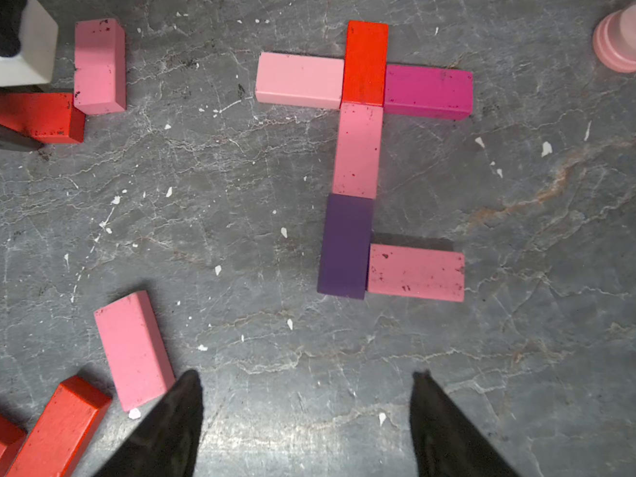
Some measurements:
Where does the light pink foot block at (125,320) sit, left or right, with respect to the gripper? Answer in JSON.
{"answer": "left"}
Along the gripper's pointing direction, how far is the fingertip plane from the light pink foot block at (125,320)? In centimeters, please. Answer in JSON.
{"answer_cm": 8.7}
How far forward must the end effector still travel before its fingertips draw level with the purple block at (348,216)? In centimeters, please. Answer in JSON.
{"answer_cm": 12.3}
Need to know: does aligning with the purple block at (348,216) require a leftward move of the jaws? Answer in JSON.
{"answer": false}
